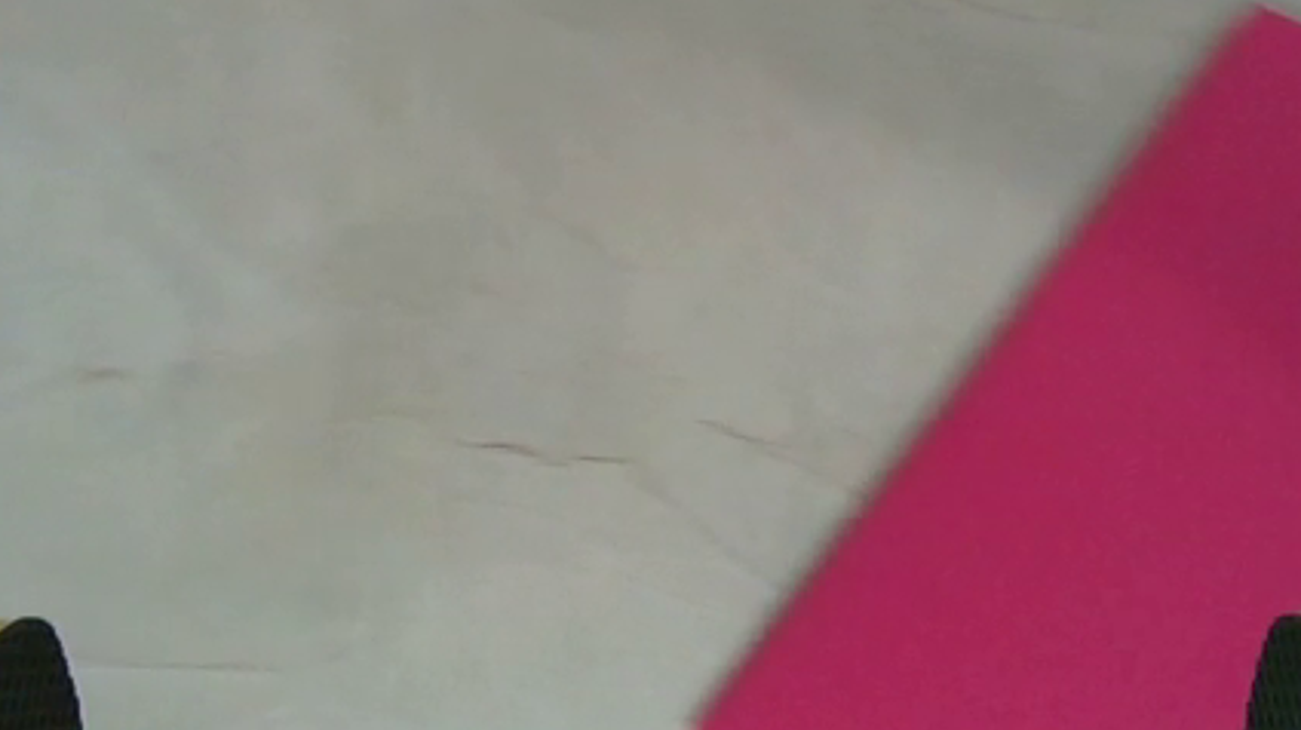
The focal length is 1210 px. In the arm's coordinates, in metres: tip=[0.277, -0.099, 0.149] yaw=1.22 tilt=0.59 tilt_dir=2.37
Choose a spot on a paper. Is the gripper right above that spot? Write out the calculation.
Paper: at (1189, 562)
Going straight down, the gripper lands at: (466, 475)
Offset right in the picture ≈ 0.141 m
Offset up in the picture ≈ -0.022 m
Picture right, in the arm's axes = (cos(yaw), sin(yaw)) = (cos(1.22), sin(1.22)) = (0.344, 0.939)
Picture up, in the arm's axes = (-sin(yaw), cos(yaw)) = (-0.939, 0.344)
Move = offset right × picture right + offset up × picture up = 0.141 × (0.344, 0.939) + (-0.022) × (-0.939, 0.344) = (0.069, 0.125) m
Target = tip + move = (0.277, -0.099) + (0.069, 0.125) = (0.346, 0.026) m
Length of the move = √(0.069² + 0.125²) = 0.143 m
Lined up (within 0.02 m)? 0.143 ≥ 0.02, so no
